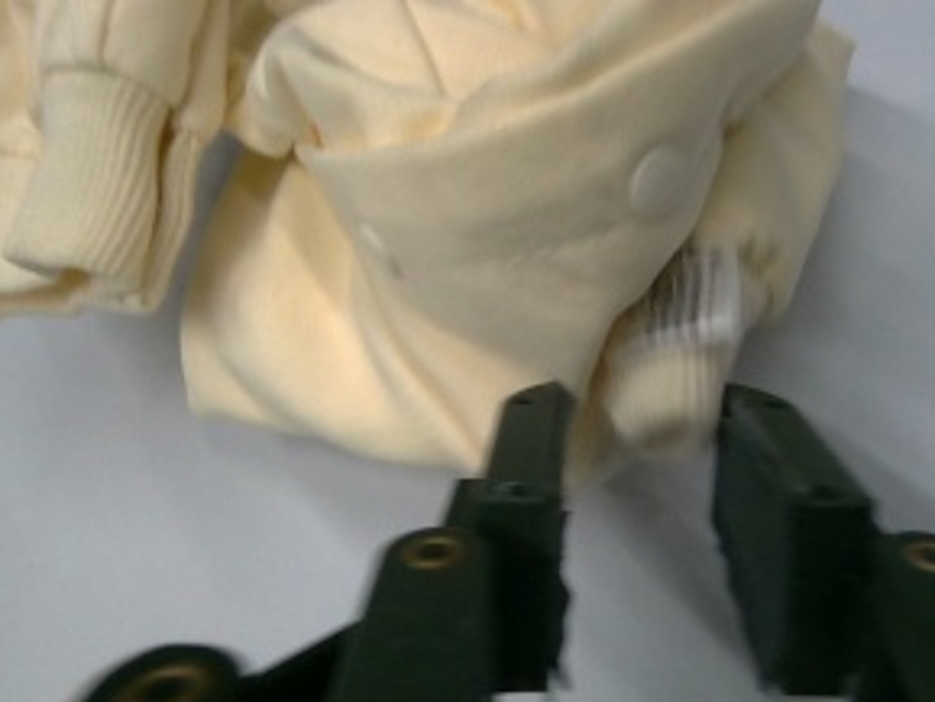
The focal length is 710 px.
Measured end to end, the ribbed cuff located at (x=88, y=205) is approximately 1.3 inches.
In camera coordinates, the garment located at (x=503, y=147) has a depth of 3.3 inches.
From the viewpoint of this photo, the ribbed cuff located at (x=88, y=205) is 4.6 inches away.
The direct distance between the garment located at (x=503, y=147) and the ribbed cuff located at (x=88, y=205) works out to 3.2 inches.
